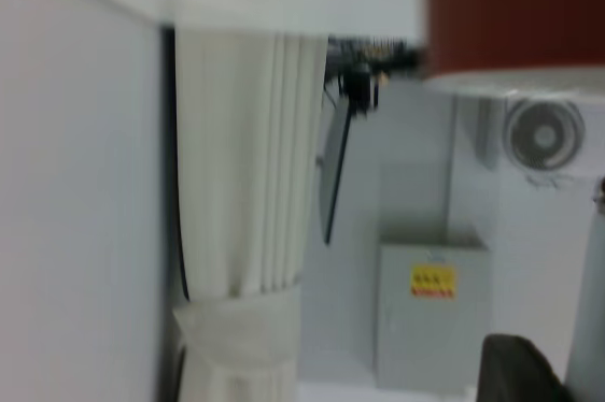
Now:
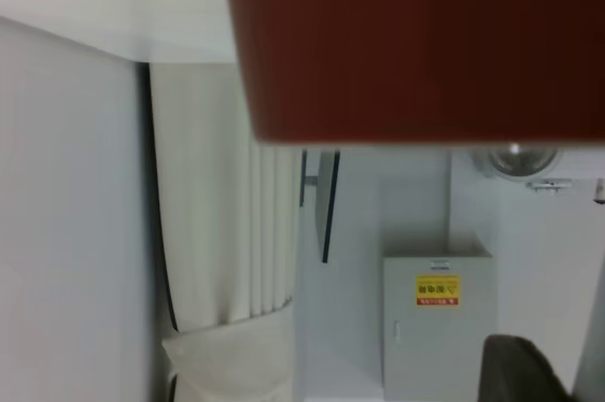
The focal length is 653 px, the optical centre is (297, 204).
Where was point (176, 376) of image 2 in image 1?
[185, 347]
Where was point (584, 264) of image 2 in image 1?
[580, 262]
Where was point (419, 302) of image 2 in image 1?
[414, 292]
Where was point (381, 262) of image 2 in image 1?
[379, 250]
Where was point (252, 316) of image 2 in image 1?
[263, 290]
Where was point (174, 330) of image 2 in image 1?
[186, 300]
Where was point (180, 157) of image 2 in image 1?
[200, 126]
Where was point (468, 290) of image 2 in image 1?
[464, 283]
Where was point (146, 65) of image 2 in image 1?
[171, 28]
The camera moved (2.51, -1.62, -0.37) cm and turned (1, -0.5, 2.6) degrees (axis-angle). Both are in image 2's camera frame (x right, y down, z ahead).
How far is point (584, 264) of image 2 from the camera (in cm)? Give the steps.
Match in image 1: (580, 262)
Lens distortion: small
With the camera's turn undone = (580, 262) rotated by (-1, 0.5, -2.6) degrees = (590, 261)
Shift in x = 590 - 584 = 6 px, too small to triangulate
Depth by eye: about 294.8 cm
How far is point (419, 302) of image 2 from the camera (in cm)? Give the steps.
Match in image 1: (414, 292)
Lens distortion: small
With the camera's turn undone = (414, 292) rotated by (-1, 0.5, -2.6) degrees = (424, 298)
Shift in x = 424 - 419 = 5 px, too small to triangulate
Depth by eye: about 297.9 cm
